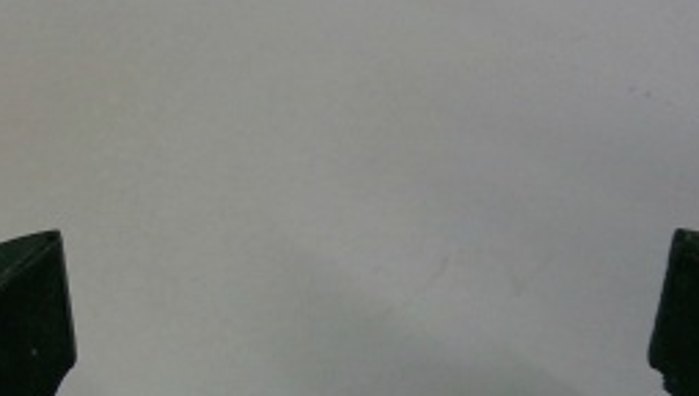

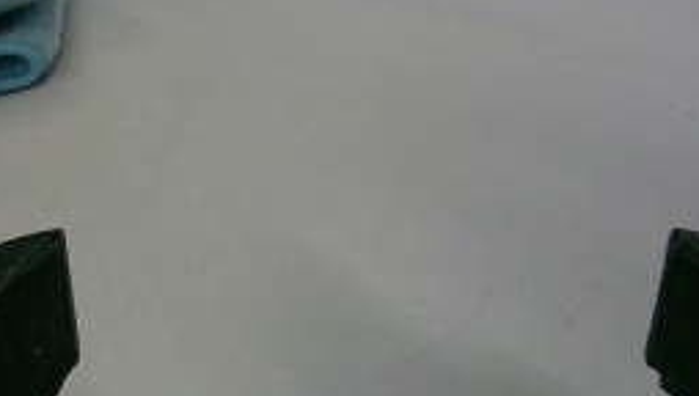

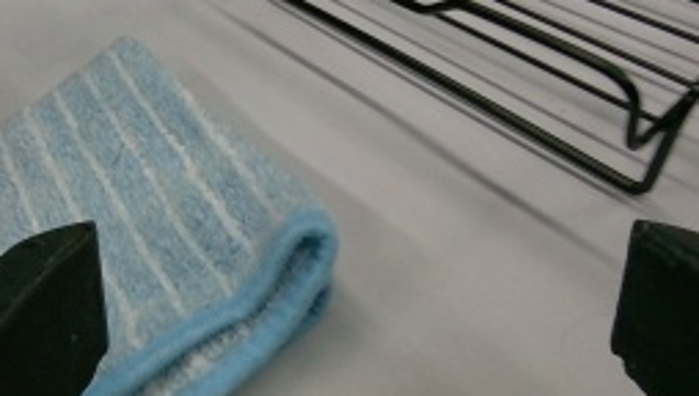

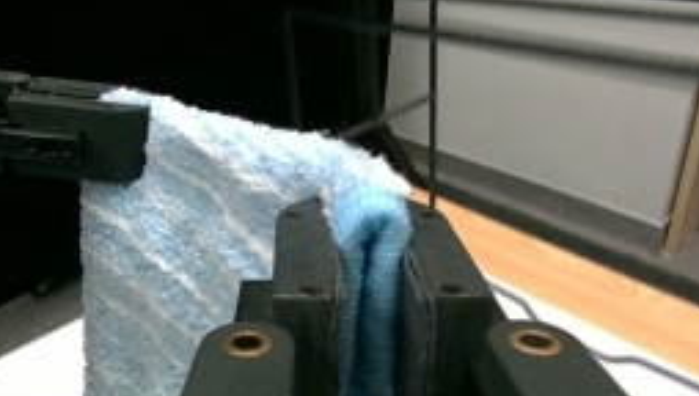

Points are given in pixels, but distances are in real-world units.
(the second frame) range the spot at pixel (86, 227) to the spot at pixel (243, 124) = 6.0 cm
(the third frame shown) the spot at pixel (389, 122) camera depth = 23.0 cm
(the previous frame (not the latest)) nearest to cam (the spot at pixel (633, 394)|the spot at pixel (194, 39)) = the spot at pixel (633, 394)
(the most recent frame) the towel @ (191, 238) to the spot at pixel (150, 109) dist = 4.2 cm
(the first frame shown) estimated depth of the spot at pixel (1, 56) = 24.7 cm
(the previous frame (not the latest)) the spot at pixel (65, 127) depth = 22.1 cm
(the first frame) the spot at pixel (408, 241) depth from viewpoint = 15.9 cm
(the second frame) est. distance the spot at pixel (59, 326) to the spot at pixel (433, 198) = 10.9 cm
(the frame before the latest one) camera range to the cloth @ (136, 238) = 18.3 cm
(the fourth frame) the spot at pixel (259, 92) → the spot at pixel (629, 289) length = 125.8 cm
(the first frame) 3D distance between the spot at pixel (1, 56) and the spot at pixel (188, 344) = 17.6 cm
